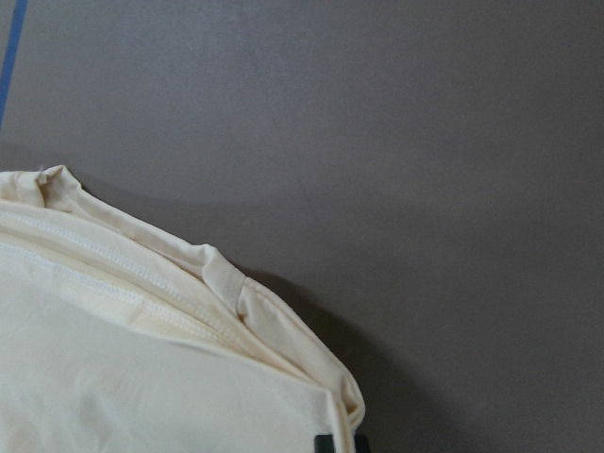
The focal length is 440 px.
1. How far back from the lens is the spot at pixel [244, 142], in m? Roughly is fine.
0.23 metres
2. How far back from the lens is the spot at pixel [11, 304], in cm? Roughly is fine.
26 centimetres
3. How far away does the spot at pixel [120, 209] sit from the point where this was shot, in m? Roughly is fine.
0.27 metres
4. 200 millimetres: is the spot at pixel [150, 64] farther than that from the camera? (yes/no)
Yes
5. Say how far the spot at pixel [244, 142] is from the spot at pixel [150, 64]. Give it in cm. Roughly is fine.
8 centimetres
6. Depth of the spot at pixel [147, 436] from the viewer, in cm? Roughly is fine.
22 centimetres
